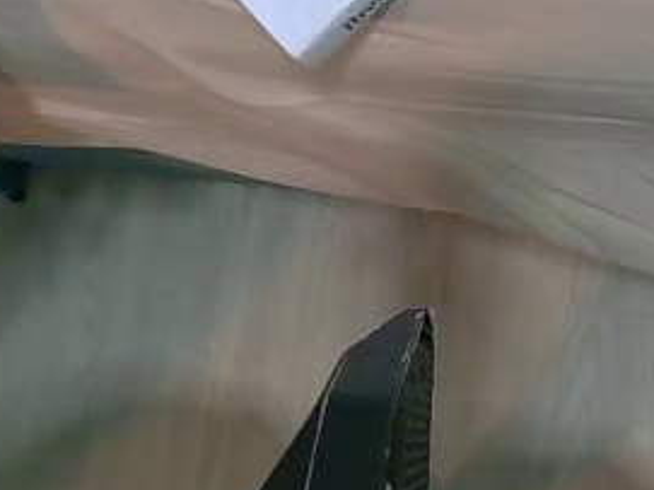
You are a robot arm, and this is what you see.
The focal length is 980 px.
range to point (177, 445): 77.6 centimeters
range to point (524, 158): 31.6 centimeters
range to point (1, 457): 86.6 centimeters
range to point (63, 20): 32.6 centimeters
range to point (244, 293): 75.8 centimeters
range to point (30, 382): 85.7 centimeters
